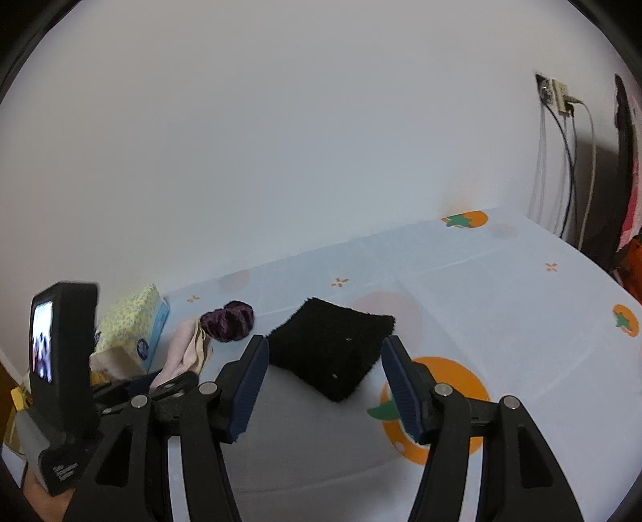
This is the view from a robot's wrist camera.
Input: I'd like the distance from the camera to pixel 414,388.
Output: 77 mm
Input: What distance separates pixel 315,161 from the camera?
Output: 309 mm
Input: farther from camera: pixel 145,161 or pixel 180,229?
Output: pixel 180,229
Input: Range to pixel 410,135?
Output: 305 mm
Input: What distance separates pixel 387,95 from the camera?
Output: 268 mm
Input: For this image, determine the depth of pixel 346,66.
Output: 239 mm
